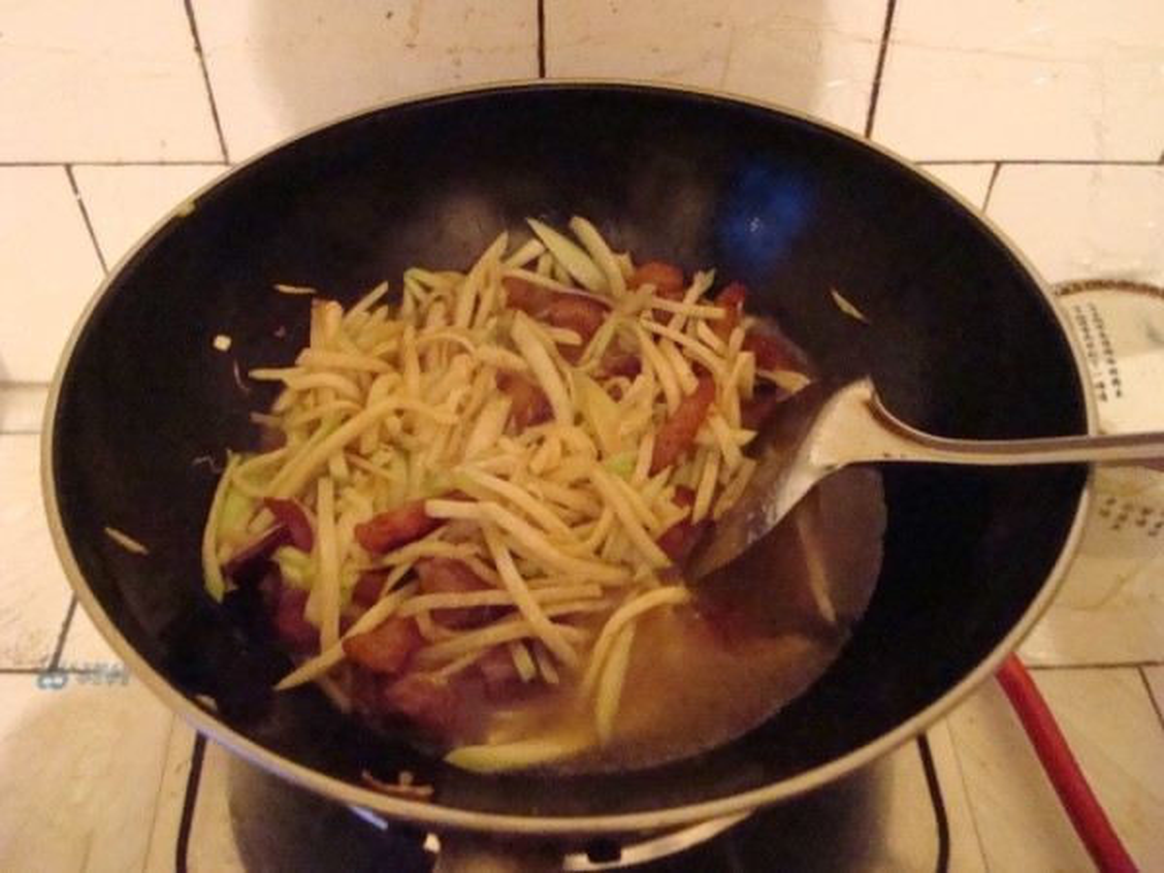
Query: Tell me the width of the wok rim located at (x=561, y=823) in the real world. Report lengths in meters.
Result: Measured across, the wok rim located at (x=561, y=823) comes to 0.283m.
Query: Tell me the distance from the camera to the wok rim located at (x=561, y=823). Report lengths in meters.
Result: The distance from the camera to the wok rim located at (x=561, y=823) comes out to 0.403m.
